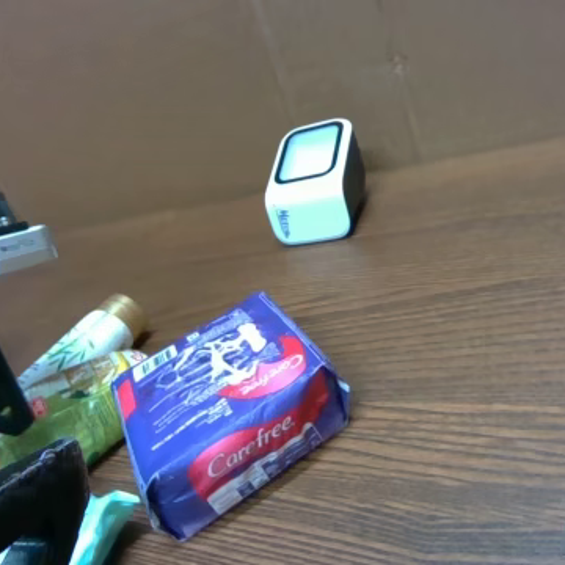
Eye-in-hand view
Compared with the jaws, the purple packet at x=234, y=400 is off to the left.
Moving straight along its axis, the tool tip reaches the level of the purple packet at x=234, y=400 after 16.7 centimeters.
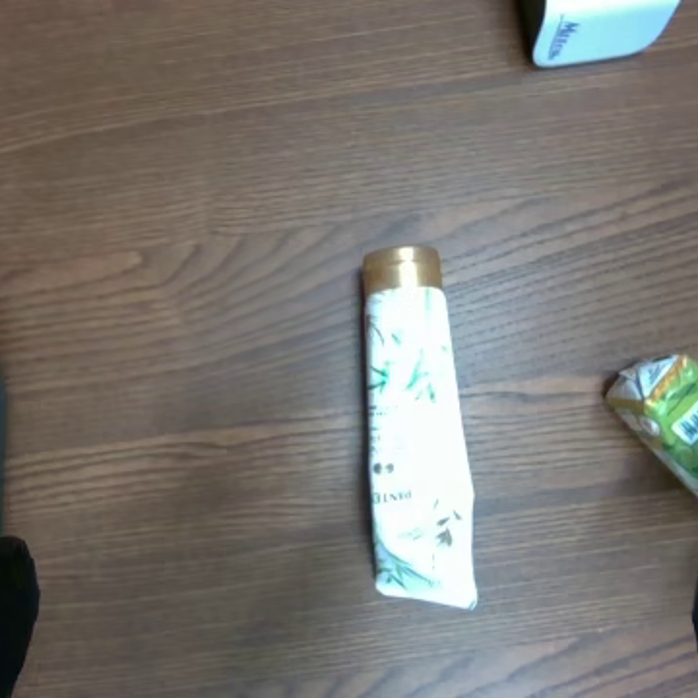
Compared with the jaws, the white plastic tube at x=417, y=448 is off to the right.
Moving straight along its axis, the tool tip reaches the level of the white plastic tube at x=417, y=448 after 22.5 centimeters.
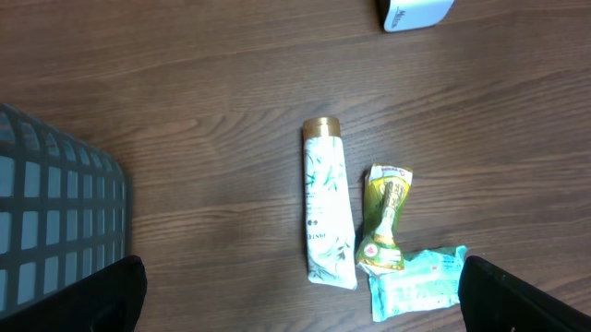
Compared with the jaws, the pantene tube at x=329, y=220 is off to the right.
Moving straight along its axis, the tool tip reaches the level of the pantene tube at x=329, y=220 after 22.4 centimeters.
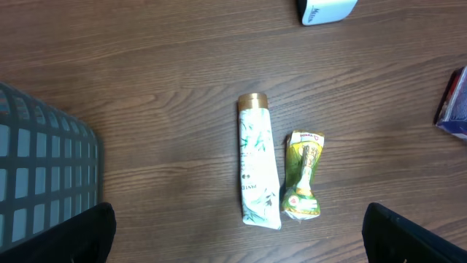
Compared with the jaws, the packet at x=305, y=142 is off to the right.
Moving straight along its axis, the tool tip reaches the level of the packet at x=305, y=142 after 25.1 centimeters.
